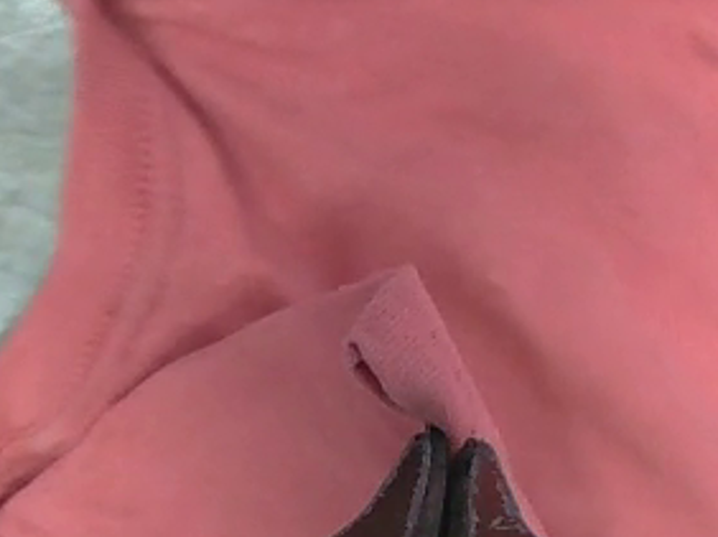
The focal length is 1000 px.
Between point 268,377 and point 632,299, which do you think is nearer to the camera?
point 268,377

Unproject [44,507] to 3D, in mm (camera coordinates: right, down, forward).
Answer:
(-77, 60, 256)

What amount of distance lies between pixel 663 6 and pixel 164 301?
14.9cm

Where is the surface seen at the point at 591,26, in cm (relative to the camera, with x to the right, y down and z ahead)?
(6.1, -6.3, 25.8)

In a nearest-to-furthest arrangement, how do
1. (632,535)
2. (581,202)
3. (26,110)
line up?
(26,110) → (581,202) → (632,535)

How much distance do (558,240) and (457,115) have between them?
4.4 centimetres

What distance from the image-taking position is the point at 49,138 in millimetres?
244

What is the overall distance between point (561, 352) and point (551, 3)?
0.094 metres

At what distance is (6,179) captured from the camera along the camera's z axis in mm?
245

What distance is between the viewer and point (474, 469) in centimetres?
12.5

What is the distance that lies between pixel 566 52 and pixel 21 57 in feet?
0.429

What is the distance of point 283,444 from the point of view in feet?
0.851

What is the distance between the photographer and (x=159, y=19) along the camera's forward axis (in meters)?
0.237

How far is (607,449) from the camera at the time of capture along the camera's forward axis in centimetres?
28.7

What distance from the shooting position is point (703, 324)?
28.3 cm

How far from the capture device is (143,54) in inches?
9.38

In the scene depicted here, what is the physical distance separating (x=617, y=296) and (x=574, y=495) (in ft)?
0.201

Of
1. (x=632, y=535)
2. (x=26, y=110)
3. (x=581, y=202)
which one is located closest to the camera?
(x=26, y=110)

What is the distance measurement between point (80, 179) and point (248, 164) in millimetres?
39

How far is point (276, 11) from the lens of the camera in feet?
0.801

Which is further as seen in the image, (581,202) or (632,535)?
(632,535)

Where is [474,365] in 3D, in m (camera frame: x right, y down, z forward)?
(0.032, 0.027, 0.272)
